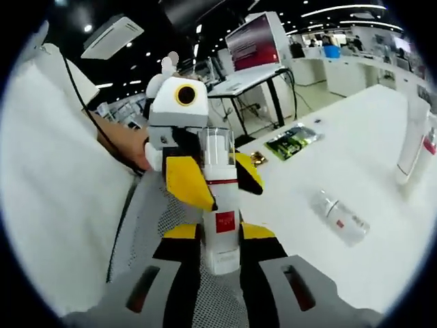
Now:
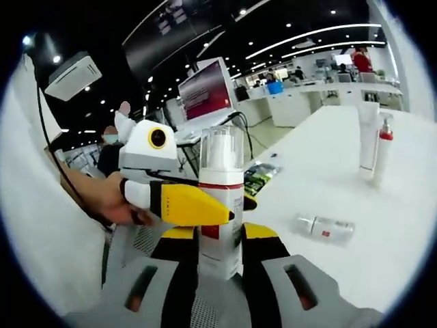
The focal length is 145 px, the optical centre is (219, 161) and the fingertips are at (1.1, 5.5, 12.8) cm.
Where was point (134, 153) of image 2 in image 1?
[159, 111]
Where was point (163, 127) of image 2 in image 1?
[193, 83]
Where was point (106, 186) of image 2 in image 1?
[136, 139]
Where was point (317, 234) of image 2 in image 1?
[332, 220]
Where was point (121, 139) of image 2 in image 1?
[149, 96]
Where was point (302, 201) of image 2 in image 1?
[331, 178]
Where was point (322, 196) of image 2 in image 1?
[351, 181]
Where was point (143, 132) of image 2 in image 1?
[170, 90]
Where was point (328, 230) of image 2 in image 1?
[343, 221]
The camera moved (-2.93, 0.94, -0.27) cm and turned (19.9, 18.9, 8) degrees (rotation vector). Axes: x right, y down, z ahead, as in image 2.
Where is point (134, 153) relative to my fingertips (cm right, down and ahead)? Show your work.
Match in image 1: (159, 111)
Lens distortion: too large to triangulate
Estimated depth ≈ 14.8 cm
Right of the camera ≈ -10.0 cm
Down from the camera ≈ -0.9 cm
From the fingertips = (right, down, depth) - fingertips = (-10.0, -0.9, 14.8) - (1.1, 5.5, 12.8) = (-11.1, -6.4, 2.0) cm
If I closed now, would that point be between the fingertips? no
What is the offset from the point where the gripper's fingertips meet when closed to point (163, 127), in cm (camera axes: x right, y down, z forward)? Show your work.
Match in image 1: (193, 83)
Lens distortion: significant, but it mostly cancels in the depth
Without the rotation = (193, 83) rotated by (-19.9, -18.9, -8) degrees = (137, 142)
Parallax in x = 137 - 163 = -26 px
Pixels from centre = 137 - 219 = -82 px
Depth = (focal length × move right - pixels from centre × move ahead) / parallax = (145 × (-2.93) - (-82) × (-0.27)) / (-26) = (-424.85 - 22.14) / (-26) = -446.99 / (-26) = 17.2 cm
Right of the camera ≈ -7.2 cm
Down from the camera ≈ -4.4 cm
From the fingertips = (right, down, depth) - fingertips = (-7.2, -4.4, 17.2) - (1.1, 5.5, 12.8) = (-8.3, -9.9, 4.4) cm
If I closed now, would that point be between the fingertips? no
